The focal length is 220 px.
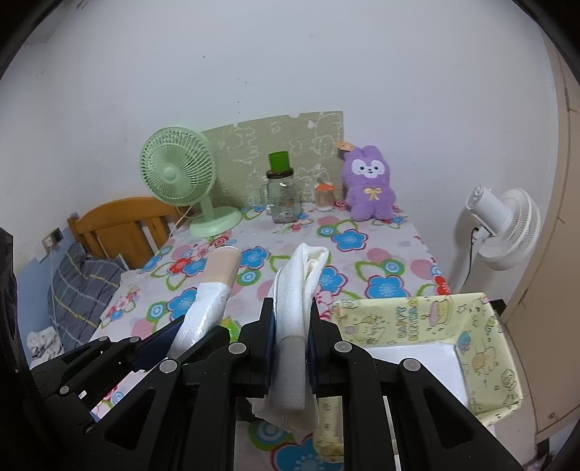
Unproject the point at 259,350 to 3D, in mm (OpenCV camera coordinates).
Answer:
(-11, 39, 78)

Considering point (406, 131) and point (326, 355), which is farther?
point (406, 131)

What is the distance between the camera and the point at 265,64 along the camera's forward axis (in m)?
0.47

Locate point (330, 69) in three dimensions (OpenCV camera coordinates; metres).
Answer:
(0.118, -0.497, 0.464)

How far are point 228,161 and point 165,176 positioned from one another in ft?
0.82

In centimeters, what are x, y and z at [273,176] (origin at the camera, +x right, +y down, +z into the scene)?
(-3.5, -17.8, 53.1)

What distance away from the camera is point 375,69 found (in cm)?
44.2

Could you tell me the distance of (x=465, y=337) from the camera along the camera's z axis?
0.649 ft

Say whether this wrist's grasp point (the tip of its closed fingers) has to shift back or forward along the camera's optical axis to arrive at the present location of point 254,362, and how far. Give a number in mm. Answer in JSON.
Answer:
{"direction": "back", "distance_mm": 56}

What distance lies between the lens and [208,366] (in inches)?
2.61

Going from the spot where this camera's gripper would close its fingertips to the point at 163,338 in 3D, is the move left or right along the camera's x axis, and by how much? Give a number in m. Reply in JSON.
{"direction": "left", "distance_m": 0.079}

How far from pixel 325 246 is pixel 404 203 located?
1.238 ft

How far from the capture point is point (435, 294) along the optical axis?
12.57 inches

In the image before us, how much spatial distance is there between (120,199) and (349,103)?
95.4 cm

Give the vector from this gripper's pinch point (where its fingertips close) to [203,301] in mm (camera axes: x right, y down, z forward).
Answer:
(-55, -2, 5)

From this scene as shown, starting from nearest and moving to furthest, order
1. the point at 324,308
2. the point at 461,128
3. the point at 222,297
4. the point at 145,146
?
the point at 222,297
the point at 324,308
the point at 145,146
the point at 461,128

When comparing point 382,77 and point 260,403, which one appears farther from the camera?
point 382,77

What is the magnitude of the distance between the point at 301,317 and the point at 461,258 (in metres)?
0.97

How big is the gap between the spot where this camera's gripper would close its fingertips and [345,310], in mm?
115

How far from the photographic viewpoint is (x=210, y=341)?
0.12 metres

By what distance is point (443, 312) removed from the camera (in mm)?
203

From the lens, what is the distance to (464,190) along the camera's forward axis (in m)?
0.59

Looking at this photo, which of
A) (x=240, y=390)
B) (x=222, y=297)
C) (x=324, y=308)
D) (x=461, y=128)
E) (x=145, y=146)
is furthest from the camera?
(x=461, y=128)

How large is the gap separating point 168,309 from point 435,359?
0.46 m

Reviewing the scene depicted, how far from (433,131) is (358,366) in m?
0.73

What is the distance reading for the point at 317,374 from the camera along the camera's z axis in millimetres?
69

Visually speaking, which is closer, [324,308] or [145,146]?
[324,308]
